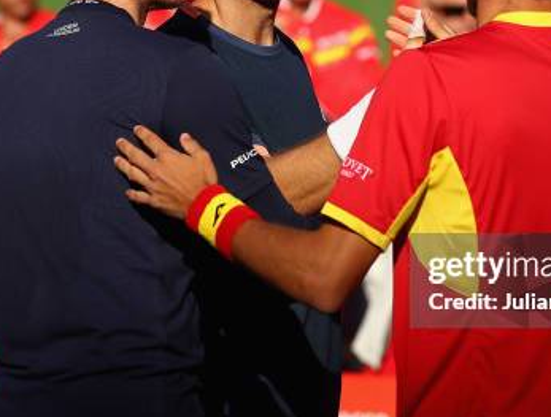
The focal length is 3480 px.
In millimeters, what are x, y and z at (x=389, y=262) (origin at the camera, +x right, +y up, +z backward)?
(500, -236, -15211)

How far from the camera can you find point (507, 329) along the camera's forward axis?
259 inches

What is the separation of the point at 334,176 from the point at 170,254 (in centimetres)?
94

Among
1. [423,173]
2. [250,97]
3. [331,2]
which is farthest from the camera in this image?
[331,2]

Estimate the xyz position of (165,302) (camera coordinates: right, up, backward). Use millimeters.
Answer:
(-221, -189, -7034)

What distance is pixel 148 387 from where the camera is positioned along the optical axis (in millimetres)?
6975

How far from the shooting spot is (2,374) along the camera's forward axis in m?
7.15

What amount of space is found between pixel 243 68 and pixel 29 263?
92.2 inches

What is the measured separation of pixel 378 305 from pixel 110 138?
8.42 metres

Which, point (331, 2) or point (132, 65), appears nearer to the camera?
point (132, 65)

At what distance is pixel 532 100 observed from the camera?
6511mm

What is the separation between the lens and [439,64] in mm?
6450

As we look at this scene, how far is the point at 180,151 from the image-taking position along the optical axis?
278 inches

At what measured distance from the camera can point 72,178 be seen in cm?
701

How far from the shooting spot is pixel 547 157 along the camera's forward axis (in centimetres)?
652

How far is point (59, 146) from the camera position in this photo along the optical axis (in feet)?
23.1

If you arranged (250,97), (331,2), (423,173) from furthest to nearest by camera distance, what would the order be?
(331,2) → (250,97) → (423,173)

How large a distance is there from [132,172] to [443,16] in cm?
918

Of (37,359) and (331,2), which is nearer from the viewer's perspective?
(37,359)

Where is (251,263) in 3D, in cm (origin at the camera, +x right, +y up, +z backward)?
(-5, -11, -678)

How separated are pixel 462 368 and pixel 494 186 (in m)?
0.37

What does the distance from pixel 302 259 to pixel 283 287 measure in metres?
0.09
